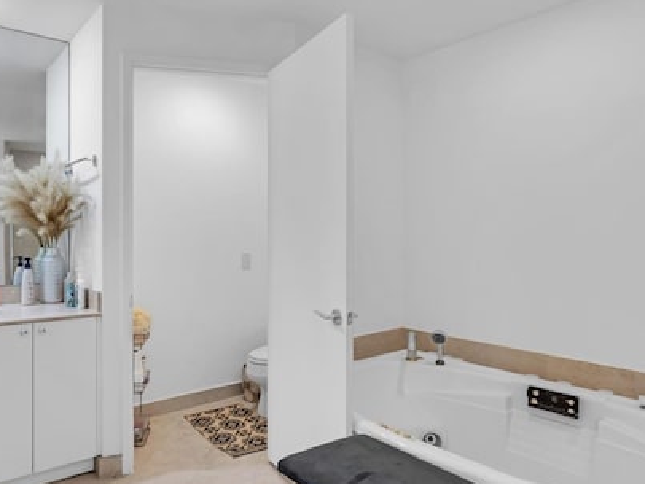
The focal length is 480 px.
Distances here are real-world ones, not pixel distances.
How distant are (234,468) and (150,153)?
2.04 metres

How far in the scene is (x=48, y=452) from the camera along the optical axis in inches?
82.3

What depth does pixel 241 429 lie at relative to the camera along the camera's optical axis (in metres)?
2.96

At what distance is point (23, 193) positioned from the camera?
2.28 m

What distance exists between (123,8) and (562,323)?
261 centimetres

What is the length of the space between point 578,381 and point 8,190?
9.57 ft

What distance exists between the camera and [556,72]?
2.55m

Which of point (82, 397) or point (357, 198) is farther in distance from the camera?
point (357, 198)

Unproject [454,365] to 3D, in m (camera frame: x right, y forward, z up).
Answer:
(0.69, 2.71, -0.67)

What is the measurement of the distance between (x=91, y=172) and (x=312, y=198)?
1137mm

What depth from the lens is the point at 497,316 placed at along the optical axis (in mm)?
2745

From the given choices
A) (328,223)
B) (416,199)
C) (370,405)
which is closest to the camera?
(328,223)

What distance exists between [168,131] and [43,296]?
55.0 inches

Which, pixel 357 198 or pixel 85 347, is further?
pixel 357 198

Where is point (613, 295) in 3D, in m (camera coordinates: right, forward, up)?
(1.29, 2.38, -0.24)

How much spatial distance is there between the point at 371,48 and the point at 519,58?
2.61 feet

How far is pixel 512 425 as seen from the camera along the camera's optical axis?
2413 mm

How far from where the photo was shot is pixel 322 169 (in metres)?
2.16

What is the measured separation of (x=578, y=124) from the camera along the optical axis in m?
2.48

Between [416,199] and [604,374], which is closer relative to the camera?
[604,374]

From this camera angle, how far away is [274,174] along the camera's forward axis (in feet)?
8.19

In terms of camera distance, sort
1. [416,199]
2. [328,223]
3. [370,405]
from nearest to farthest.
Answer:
[328,223] → [370,405] → [416,199]

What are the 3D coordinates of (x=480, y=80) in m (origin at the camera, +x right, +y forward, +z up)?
(0.84, 2.83, 0.88)
